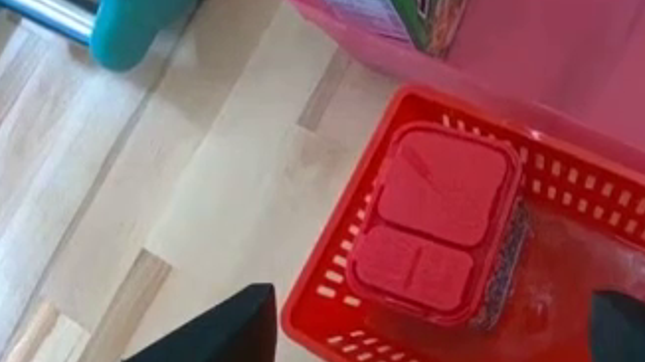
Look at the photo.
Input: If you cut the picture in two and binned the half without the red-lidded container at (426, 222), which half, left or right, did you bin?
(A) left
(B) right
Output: A
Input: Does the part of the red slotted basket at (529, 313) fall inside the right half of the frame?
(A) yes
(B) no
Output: A
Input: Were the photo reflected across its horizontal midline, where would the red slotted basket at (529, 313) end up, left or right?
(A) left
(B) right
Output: B
